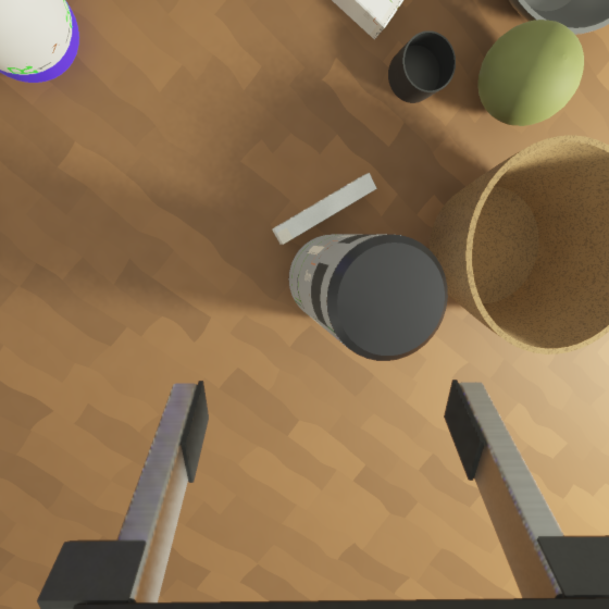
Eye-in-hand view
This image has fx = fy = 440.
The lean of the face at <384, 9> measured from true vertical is 90°.
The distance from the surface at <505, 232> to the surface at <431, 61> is 0.145 m.
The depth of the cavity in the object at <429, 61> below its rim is 0.020 m.
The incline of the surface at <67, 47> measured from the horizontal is 90°.
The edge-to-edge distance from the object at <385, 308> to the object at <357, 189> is 0.009 m.
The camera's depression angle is 75°.
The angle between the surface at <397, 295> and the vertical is 90°.
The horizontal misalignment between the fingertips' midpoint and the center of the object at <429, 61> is 0.208 m.
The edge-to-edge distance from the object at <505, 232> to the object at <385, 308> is 0.033 m.
